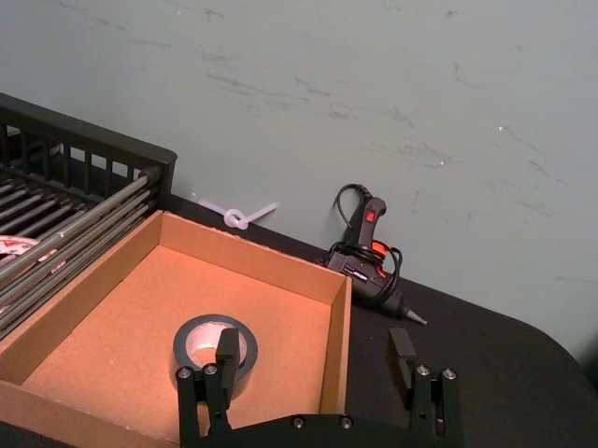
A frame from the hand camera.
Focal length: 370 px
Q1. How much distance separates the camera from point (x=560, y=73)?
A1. Roughly 332 millimetres

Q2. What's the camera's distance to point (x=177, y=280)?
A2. Roughly 339 millimetres

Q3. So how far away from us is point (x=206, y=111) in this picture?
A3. Roughly 415 millimetres

